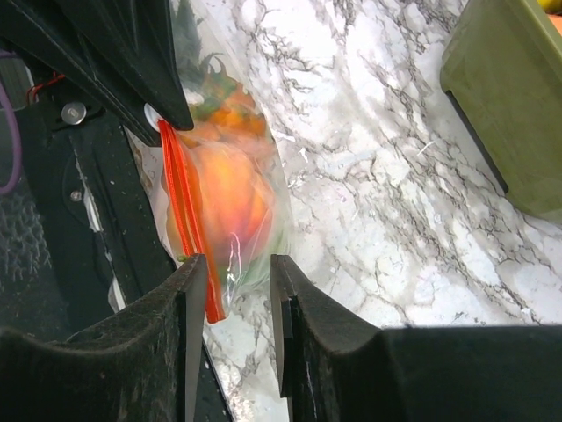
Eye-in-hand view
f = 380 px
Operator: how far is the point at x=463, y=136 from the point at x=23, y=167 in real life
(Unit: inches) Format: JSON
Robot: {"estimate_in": 19.8}
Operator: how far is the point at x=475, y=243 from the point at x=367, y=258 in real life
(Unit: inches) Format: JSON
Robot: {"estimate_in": 4.4}
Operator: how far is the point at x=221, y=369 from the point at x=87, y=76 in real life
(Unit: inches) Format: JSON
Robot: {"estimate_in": 12.6}
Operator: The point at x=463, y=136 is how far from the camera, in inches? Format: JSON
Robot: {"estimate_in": 16.9}
